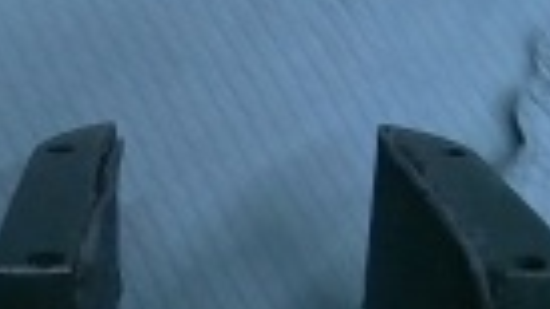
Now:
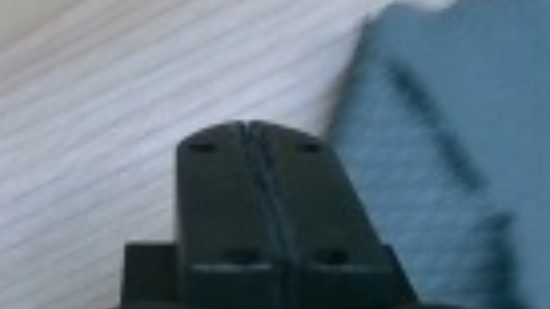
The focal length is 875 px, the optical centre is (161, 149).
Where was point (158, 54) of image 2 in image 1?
out of view
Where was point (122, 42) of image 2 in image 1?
out of view
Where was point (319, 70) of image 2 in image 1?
out of view
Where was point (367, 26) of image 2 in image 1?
out of view
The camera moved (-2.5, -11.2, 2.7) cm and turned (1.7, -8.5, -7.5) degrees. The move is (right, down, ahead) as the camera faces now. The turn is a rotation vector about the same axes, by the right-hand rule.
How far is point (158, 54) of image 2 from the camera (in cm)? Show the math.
In image 1: out of view, so can't triangulate
Depth by eye ≈ 14.5 cm
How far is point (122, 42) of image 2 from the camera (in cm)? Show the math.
In image 1: out of view, so can't triangulate
Depth by eye ≈ 14.5 cm
